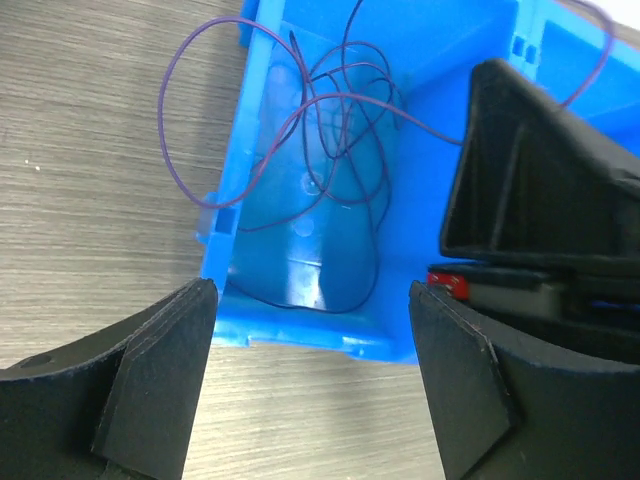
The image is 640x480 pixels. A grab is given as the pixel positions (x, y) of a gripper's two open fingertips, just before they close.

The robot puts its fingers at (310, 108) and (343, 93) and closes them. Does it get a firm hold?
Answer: No

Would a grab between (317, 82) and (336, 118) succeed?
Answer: Yes

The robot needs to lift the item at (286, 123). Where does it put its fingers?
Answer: [[288, 96], [309, 128]]

